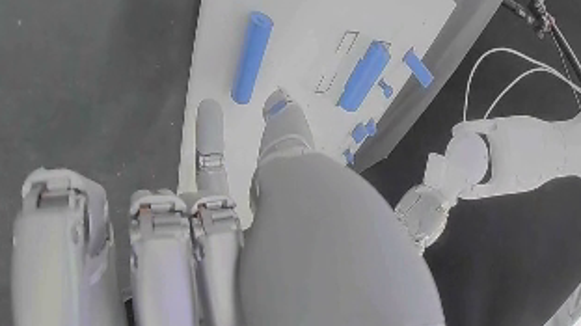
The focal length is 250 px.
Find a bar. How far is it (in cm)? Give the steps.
Pixel: (254, 56)
Endpoints: (240, 104), (262, 13)
Size in pixels = sqrt((262 - 240)**2 + (104 - 13)**2) = 94 px
Physical size ~ 5.5 cm
Depth = focal length * physical size / size in pixels = 250 * 5.5 / 94 = 14.6 cm
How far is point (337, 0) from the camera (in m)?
0.174
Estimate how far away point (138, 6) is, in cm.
10.8
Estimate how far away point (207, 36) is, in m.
0.139
